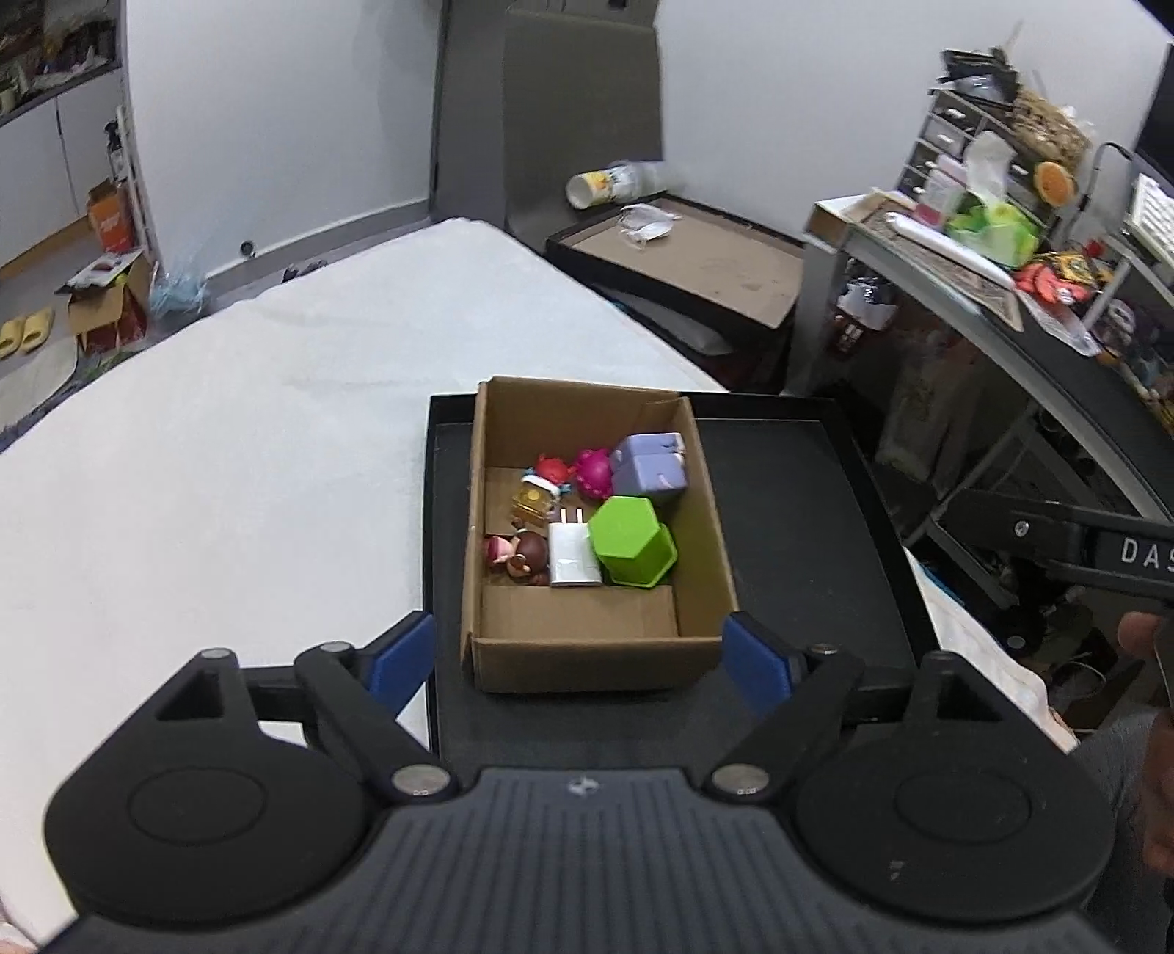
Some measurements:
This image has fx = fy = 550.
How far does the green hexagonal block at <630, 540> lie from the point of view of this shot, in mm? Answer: 364 mm.
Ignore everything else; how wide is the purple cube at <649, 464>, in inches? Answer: 2.0 in.
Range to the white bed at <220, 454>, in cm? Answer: 42.8 cm.
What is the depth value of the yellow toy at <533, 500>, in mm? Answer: 409 mm.
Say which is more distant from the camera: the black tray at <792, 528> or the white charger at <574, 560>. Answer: The black tray.
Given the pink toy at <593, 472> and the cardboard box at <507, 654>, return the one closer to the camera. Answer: The cardboard box.
